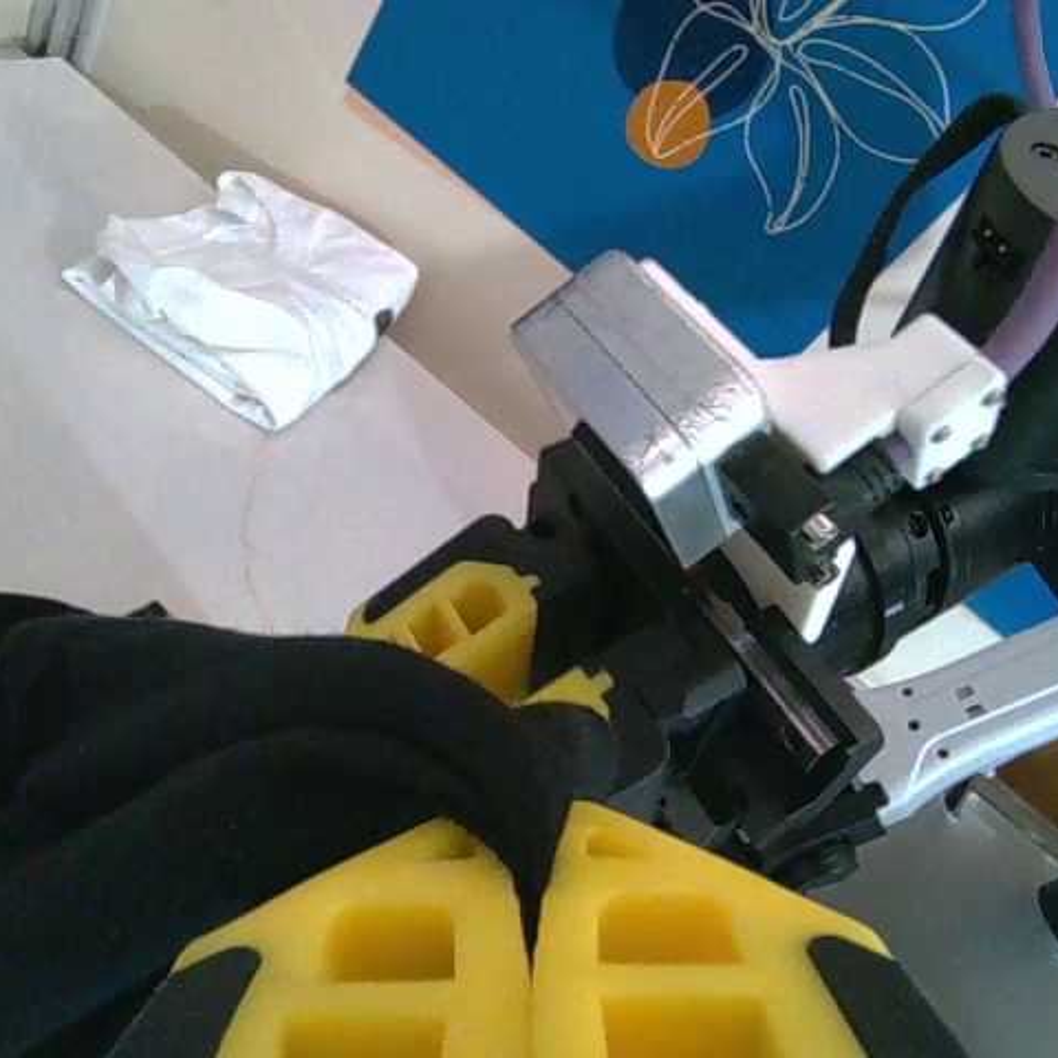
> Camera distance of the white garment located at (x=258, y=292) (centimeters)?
around 56.2 cm
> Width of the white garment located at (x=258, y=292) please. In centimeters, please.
around 16.0 cm
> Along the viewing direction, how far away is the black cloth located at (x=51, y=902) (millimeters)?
around 89 mm
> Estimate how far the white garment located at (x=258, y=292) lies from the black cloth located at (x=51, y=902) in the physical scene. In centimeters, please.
around 52.5 cm
